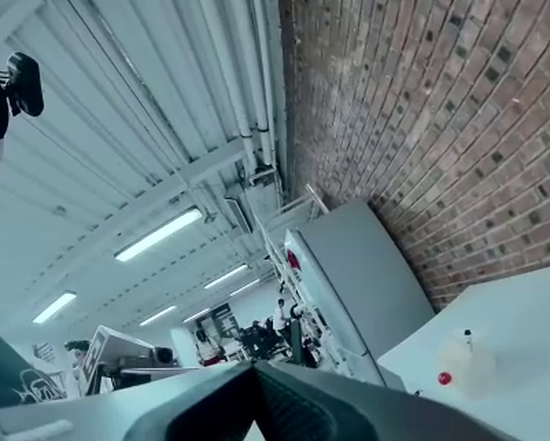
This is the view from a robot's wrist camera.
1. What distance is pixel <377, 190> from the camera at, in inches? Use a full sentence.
From the viewpoint of this photo, pixel <377, 190> is 49.5 in away.
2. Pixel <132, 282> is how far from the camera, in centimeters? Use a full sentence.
In this image, the depth of pixel <132, 282> is roughly 333.5 cm.
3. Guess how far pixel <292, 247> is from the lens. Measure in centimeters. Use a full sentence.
The estimated depth of pixel <292, 247> from the camera is 135.8 cm.
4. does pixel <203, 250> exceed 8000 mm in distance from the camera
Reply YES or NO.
NO
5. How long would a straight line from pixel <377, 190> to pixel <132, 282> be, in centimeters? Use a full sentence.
The straight-line distance between pixel <377, 190> and pixel <132, 282> is 421.1 cm.
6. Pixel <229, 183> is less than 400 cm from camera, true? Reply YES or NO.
YES
